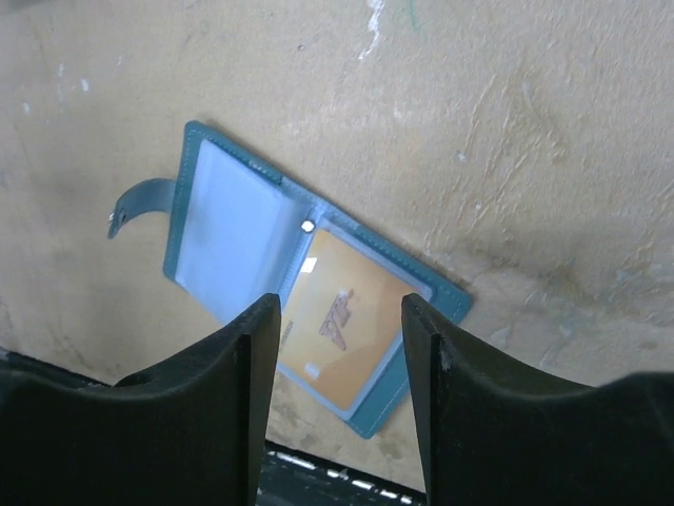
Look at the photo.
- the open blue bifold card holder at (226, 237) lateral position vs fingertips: left 5.9 centimeters
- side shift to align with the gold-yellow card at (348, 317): right 0.3 centimeters
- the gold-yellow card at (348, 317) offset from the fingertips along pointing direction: 2.3 centimeters
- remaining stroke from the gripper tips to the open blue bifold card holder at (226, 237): 6.1 centimeters
